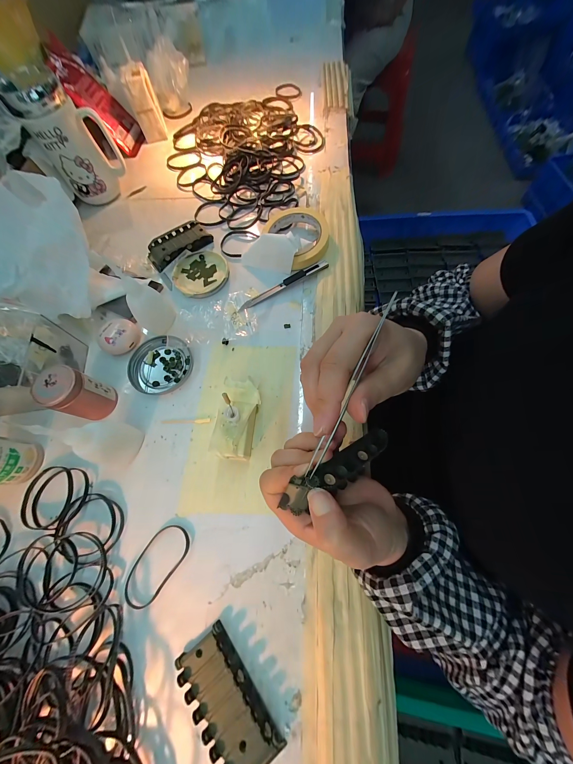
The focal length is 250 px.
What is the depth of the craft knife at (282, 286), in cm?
34.8
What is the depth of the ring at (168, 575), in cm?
24.3
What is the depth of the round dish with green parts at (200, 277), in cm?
36.7
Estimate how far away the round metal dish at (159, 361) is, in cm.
31.9
